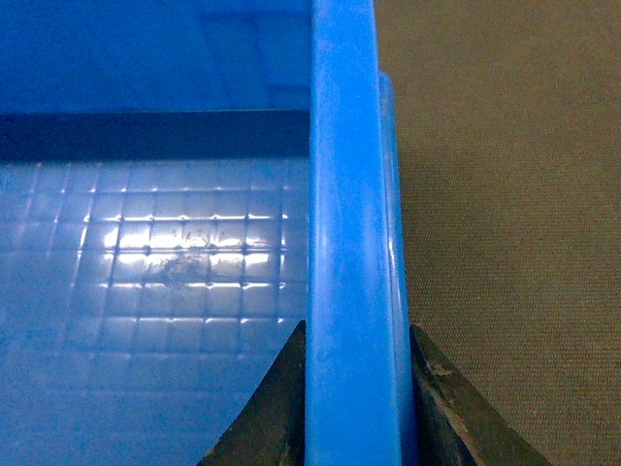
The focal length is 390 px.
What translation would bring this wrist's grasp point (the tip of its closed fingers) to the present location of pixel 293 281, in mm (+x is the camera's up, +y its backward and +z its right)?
(-1, -133, -23)

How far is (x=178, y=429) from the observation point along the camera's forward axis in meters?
0.21

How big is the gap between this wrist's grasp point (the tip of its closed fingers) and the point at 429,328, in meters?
0.15

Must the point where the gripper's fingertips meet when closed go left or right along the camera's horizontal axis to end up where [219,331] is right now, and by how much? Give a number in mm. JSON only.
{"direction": "left", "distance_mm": 66}

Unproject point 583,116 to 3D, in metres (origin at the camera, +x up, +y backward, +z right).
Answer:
(0.092, -0.288, 0.197)

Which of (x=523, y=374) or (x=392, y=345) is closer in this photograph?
(x=392, y=345)

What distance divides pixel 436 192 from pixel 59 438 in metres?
0.27

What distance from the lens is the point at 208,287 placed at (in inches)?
9.34

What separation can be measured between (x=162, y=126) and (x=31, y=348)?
16.3cm

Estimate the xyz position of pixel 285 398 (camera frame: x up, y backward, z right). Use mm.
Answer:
(-28, -69, -6)

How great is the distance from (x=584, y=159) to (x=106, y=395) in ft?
1.12

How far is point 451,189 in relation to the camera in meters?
0.27

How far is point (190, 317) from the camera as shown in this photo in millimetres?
232

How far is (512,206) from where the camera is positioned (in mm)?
258

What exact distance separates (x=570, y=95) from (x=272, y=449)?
341mm

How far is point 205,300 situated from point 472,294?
161 mm

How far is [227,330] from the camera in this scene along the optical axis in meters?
0.23

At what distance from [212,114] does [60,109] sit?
0.11m

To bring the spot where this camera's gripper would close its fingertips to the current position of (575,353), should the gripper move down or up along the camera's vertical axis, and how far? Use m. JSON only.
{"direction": "down", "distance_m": 0.040}

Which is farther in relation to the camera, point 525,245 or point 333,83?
point 525,245

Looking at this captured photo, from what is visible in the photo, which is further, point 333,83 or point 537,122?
point 537,122

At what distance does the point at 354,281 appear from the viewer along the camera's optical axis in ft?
0.24

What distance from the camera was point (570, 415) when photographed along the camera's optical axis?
0.674ft

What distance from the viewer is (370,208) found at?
7.6 cm

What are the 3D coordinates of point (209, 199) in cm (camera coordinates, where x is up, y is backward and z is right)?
(2.7, -25.8, -7.2)
